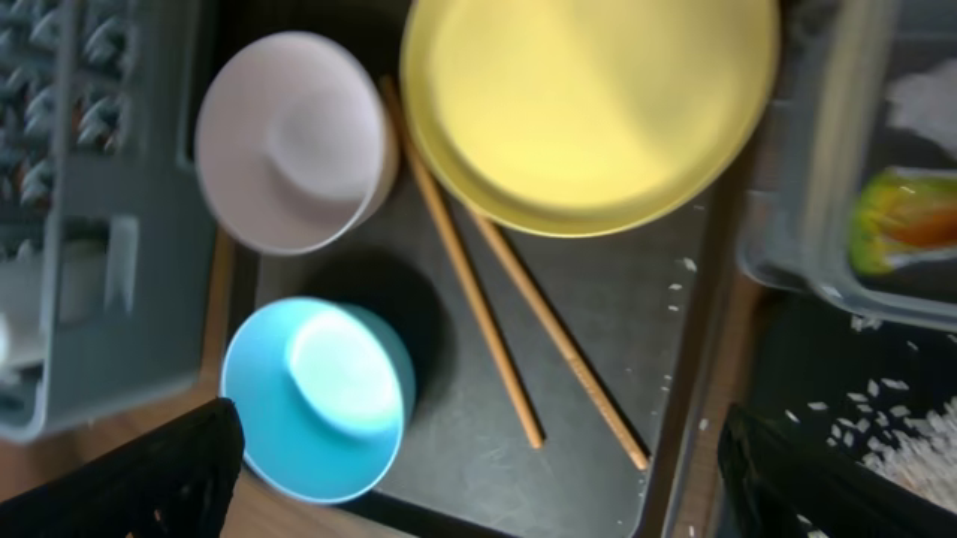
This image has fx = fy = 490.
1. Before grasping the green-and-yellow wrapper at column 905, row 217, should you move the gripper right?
Yes.
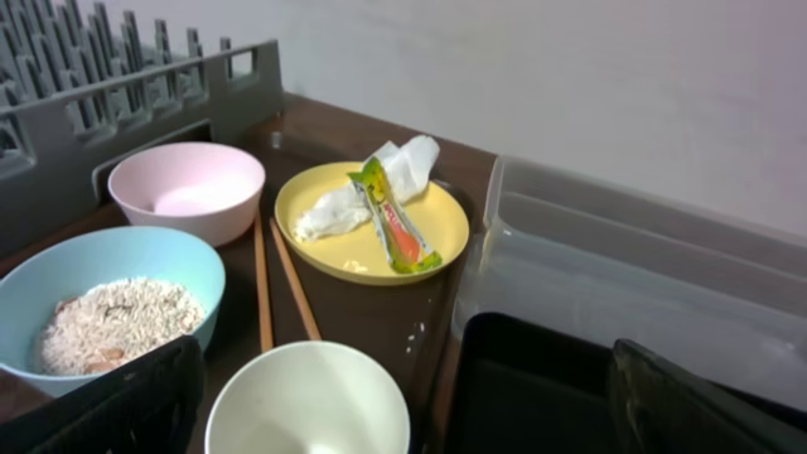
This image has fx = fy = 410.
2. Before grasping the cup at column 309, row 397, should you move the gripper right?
No.
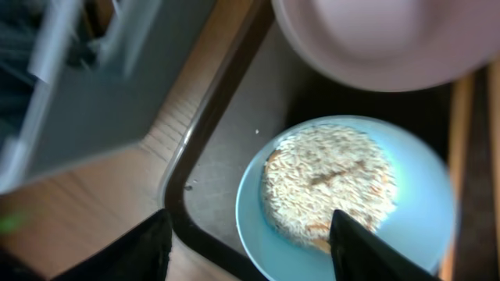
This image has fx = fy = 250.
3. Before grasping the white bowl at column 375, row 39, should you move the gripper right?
Yes.
